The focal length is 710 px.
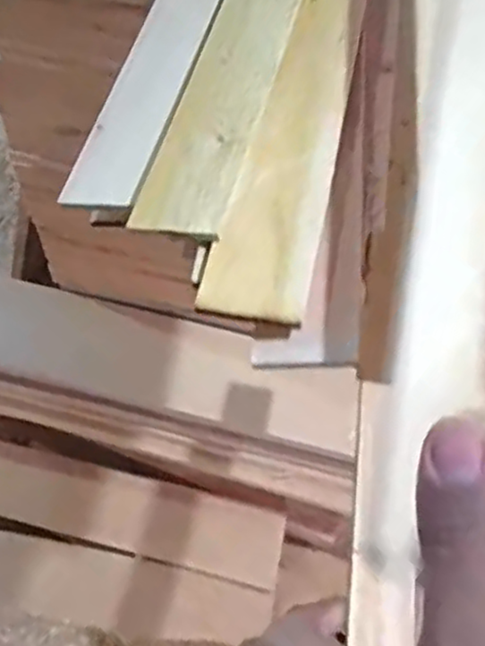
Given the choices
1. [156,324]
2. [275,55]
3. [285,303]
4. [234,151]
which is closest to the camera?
[285,303]

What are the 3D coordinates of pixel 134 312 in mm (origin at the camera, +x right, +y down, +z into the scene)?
(-177, -18, 1165)

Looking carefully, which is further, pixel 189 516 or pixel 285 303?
pixel 189 516

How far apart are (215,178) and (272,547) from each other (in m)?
0.985

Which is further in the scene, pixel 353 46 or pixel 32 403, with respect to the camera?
pixel 32 403

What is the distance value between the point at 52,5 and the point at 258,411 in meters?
0.639

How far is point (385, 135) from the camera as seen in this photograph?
0.425 m

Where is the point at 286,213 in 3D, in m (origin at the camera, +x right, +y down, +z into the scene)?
(0.024, -0.059, 0.380)

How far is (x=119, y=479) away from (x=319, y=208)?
3.345ft

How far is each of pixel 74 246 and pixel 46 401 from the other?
0.288 metres

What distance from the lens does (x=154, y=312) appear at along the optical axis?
1.154m

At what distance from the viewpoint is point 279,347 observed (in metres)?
0.359

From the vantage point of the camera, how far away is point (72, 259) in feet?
3.611

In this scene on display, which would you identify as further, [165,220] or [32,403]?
[32,403]

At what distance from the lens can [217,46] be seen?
448 millimetres

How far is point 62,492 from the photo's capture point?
1.332 m

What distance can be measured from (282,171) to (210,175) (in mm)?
41

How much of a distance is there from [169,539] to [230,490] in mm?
136

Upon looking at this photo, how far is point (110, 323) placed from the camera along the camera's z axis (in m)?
1.179

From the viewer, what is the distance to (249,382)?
1102mm

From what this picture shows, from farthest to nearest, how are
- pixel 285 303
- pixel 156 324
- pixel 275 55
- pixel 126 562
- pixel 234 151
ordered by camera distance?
pixel 126 562, pixel 156 324, pixel 275 55, pixel 234 151, pixel 285 303

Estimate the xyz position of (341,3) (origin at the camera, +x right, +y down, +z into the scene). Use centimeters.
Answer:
(6.7, -21.7, 46.6)

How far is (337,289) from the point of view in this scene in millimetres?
364
